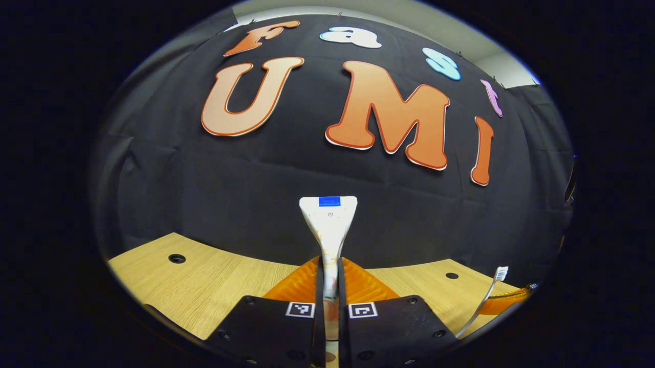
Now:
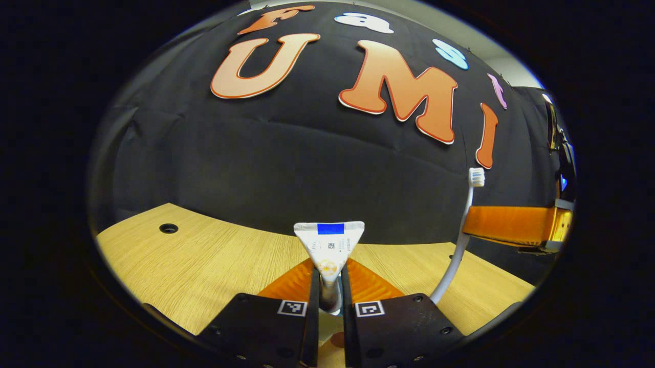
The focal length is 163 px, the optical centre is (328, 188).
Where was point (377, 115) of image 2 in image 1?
[365, 150]
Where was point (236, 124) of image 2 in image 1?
[230, 163]
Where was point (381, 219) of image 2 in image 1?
[375, 247]
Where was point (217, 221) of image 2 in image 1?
[220, 252]
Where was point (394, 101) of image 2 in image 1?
[382, 132]
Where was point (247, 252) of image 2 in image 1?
[250, 282]
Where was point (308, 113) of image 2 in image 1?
[297, 152]
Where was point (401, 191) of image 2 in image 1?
[393, 221]
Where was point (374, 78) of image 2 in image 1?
[361, 108]
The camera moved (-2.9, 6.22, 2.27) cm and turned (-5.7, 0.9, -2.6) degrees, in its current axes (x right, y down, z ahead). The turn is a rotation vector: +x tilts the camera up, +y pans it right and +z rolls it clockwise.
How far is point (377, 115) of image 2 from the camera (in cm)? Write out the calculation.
Match in image 1: (365, 150)
Lens distortion: too large to triangulate
Estimated depth ~ 36.5 cm
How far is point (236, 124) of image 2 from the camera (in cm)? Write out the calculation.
Match in image 1: (230, 163)
Lens distortion: too large to triangulate
Estimated depth ~ 34.9 cm
